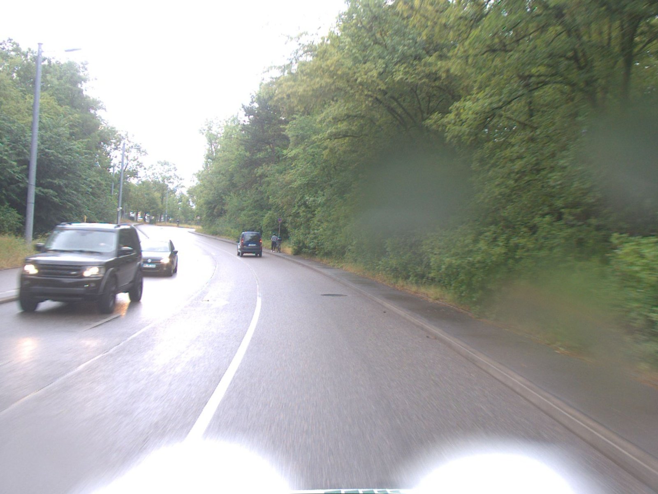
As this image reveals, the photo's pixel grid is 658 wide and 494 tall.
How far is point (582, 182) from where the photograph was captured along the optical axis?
34.7 ft

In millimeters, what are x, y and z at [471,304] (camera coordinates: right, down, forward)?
(3067, 1163, 14211)

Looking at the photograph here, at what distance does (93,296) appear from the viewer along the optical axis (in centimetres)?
1443

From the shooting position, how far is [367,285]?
23125 mm

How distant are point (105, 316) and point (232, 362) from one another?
6417 millimetres

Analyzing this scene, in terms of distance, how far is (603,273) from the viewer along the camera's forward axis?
1071 centimetres

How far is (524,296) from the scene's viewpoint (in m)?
12.5

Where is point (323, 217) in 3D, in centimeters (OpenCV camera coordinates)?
(-31, -155, 3758)

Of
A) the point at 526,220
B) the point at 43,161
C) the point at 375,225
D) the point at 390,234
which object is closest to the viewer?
the point at 526,220

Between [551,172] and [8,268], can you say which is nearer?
[551,172]

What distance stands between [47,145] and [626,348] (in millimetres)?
34782

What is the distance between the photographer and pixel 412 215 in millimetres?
24378

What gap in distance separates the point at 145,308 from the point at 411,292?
8100 mm

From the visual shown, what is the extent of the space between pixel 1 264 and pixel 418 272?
14.7m

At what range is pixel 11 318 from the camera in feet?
43.7

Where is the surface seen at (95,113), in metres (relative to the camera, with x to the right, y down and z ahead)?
(-20.20, -11.04, 57.77)

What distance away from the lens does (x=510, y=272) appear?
531 inches

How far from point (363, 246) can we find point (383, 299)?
15.3 meters

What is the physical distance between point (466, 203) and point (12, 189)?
2735 centimetres

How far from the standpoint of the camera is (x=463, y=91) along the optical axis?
17930mm

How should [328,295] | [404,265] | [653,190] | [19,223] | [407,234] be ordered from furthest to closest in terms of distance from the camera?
[19,223]
[407,234]
[404,265]
[328,295]
[653,190]

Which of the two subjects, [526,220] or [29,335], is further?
[526,220]
